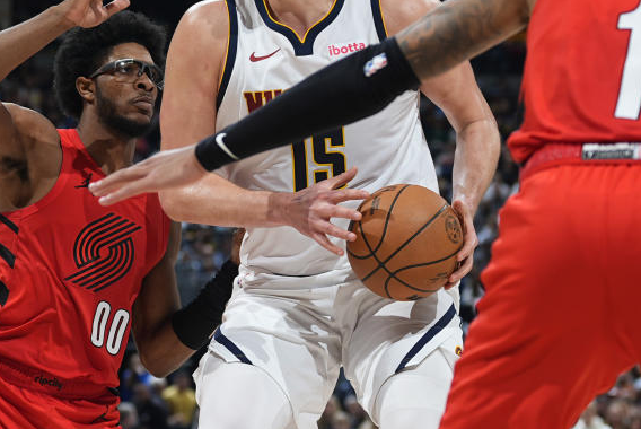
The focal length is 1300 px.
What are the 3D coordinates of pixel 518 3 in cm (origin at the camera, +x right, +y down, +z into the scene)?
(45, -48, 298)

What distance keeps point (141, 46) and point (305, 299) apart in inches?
51.8

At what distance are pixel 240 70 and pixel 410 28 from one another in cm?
133

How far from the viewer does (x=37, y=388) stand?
4.49m

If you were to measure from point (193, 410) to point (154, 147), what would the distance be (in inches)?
406

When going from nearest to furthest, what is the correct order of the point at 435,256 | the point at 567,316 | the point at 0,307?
the point at 567,316, the point at 435,256, the point at 0,307

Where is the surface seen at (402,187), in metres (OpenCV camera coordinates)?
(0.25, -0.08, 3.88)

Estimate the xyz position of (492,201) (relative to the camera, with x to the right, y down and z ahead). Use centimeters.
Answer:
(312, -24, 2353)

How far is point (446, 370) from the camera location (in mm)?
4068

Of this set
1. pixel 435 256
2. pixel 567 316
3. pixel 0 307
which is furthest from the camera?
pixel 0 307

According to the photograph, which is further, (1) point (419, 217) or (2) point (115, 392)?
(2) point (115, 392)

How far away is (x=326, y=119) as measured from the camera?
3.01 metres

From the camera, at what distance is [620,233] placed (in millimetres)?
2596

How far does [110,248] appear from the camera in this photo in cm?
466

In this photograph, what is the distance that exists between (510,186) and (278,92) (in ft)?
66.4

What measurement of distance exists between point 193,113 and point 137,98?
2.08 feet

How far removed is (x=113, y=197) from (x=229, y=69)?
113 centimetres

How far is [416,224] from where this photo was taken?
12.3 ft

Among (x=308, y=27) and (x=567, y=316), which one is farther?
(x=308, y=27)

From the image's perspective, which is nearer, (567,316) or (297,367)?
(567,316)

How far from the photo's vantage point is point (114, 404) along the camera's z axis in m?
4.68

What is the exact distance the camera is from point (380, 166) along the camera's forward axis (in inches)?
171

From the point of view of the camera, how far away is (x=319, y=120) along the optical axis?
3009 millimetres
